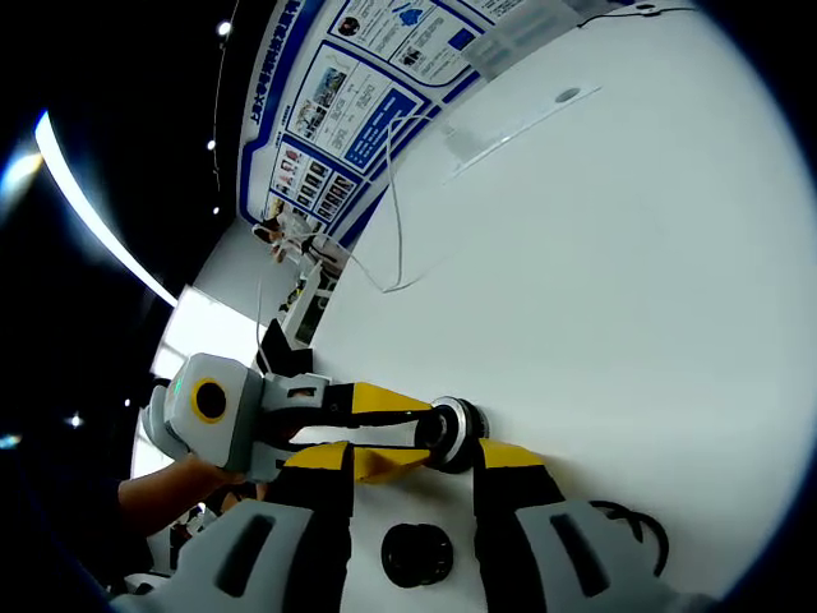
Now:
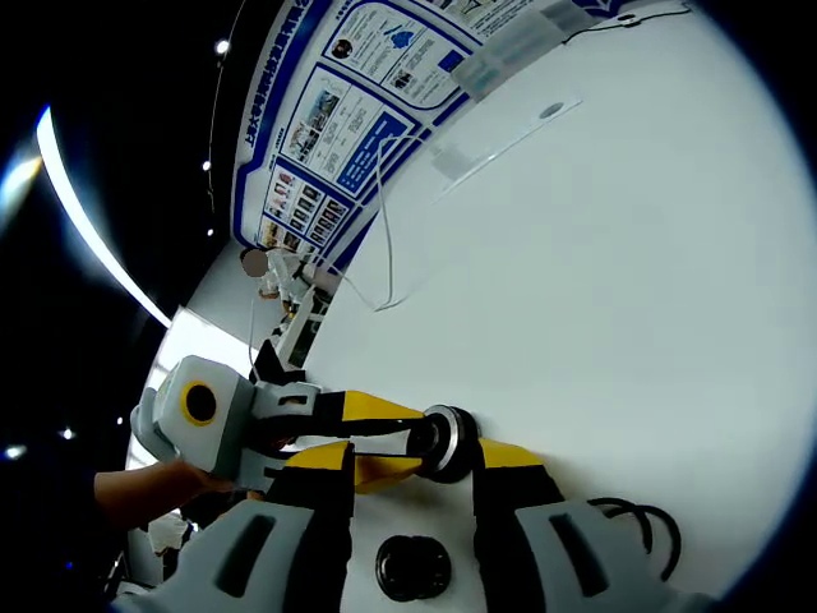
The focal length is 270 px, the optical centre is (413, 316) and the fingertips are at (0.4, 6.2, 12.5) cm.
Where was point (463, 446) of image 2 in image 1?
[470, 440]
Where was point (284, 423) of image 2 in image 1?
[293, 414]
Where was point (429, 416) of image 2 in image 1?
[437, 408]
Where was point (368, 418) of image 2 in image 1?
[376, 410]
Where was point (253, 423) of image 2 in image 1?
[263, 415]
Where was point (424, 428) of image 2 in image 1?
[432, 420]
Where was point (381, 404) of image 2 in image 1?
[389, 396]
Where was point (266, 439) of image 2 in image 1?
[277, 431]
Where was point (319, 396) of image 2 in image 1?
[328, 388]
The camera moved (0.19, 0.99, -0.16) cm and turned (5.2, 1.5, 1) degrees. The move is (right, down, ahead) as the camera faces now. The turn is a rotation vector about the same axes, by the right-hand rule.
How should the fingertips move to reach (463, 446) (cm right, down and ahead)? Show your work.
Match in image 1: (470, 440)
Lens distortion: small
With the camera's turn undone = (470, 440) rotated by (-5.2, -1.5, -1) degrees = (468, 469)
Shift in y = 469 - 446 = 23 px
Pixels from centre = 469 - 316 = 153 px
Depth = (focal length * move down - pixels from centre * move ahead) / shift = (270 * 0.99 - 153 * (-0.16)) / 23 = (267.3 - (-24.48)) / 23 = 291.78 / 23 = 12.7 cm
Right of the camera ≈ 2.6 cm
Down from the camera ≈ 6.8 cm
Offset = (right, down, depth) - fingertips = (2.6, 6.8, 12.7) - (0.4, 6.2, 12.5) = (2.2, 0.6, 0.2) cm
Between the fingers? maybe
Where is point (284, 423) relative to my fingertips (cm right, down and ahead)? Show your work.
Match in image 1: (293, 414)
Lens distortion: too large to triangulate
Estimated depth ≈ 15.1 cm
Right of the camera ≈ -8.4 cm
Down from the camera ≈ 6.9 cm
Offset = (right, down, depth) - fingertips = (-8.4, 6.9, 15.1) - (0.4, 6.2, 12.5) = (-8.8, 0.7, 2.6) cm
Between the fingers? no
